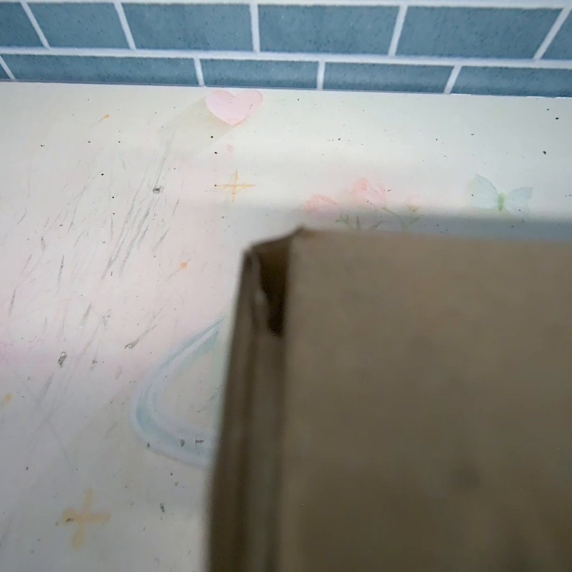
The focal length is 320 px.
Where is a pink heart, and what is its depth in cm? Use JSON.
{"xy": [228, 106], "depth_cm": 29.1}
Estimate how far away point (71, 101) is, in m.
0.30
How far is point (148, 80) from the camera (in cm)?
34.7
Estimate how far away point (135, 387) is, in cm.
18.7
